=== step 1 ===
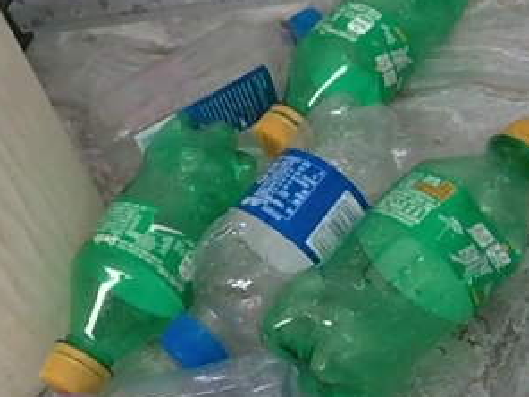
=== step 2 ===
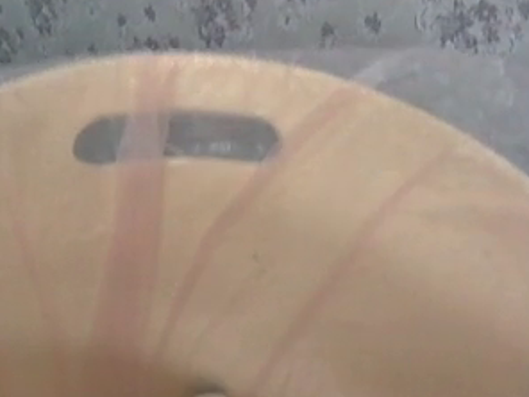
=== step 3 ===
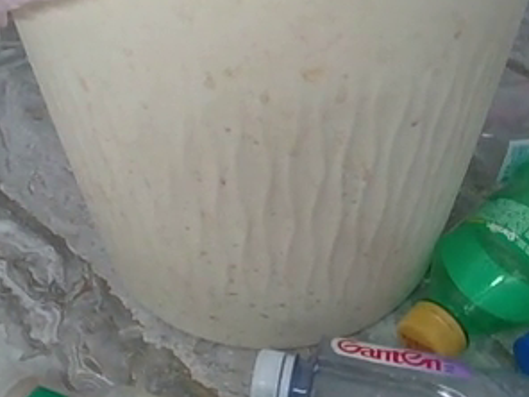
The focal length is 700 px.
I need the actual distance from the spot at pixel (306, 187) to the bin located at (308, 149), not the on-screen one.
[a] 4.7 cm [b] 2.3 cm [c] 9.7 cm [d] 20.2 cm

b

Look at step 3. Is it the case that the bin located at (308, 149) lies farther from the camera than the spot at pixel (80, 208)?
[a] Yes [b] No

b

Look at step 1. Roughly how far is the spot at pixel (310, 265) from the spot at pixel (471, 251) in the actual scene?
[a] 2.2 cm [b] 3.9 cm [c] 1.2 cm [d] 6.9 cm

d

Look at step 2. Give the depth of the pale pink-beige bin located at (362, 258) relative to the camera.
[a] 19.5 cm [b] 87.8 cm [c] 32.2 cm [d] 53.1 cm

c

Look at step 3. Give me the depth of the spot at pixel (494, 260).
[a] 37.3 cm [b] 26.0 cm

a

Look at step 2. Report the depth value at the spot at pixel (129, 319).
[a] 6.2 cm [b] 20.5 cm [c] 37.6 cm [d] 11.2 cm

c

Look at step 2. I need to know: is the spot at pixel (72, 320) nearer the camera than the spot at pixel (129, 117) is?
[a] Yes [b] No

b

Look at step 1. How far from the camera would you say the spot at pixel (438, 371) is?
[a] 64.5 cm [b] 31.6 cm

b

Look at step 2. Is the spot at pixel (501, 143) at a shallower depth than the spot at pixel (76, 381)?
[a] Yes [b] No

a

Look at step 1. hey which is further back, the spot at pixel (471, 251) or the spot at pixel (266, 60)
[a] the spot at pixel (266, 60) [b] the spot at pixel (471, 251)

a

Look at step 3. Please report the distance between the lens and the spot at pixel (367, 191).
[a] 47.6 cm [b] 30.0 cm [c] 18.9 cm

b

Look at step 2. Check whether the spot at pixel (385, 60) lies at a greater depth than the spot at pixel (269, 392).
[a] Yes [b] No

b

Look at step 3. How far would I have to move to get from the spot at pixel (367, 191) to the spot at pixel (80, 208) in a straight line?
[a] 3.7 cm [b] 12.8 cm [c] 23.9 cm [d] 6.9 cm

c

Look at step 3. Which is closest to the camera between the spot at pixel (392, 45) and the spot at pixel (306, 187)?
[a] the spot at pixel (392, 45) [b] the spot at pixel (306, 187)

a

